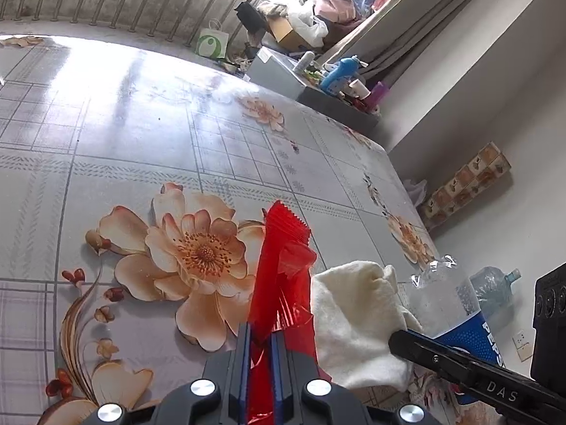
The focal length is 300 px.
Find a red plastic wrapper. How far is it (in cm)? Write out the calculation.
Location: (283, 284)
Edge pixels: (249, 324), (312, 325)
Apparent span = √((312 − 249)² + (325 − 324)²) = 63 px
Physical span ≈ 2.4 cm
Depth = focal length × physical span / apparent span = 300 × 2.4 / 63 = 11.4 cm
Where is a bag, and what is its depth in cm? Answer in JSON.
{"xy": [212, 40], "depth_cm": 171.9}
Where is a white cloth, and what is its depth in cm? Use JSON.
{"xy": [356, 304], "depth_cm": 20.1}
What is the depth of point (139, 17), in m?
1.44
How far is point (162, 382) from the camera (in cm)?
12.7
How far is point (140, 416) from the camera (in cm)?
6.8
